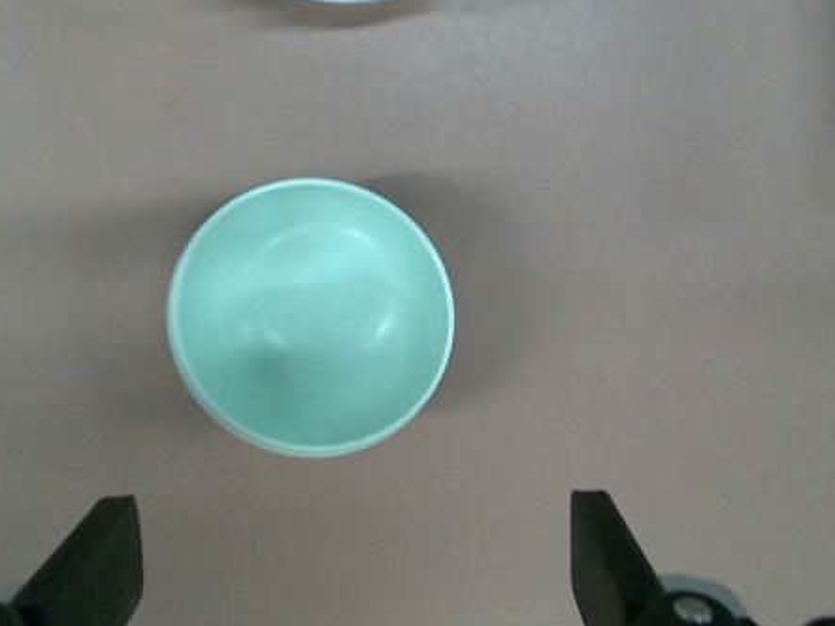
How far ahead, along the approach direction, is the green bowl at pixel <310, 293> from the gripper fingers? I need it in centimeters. about 22.8 centimeters
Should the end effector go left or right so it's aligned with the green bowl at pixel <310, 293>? left
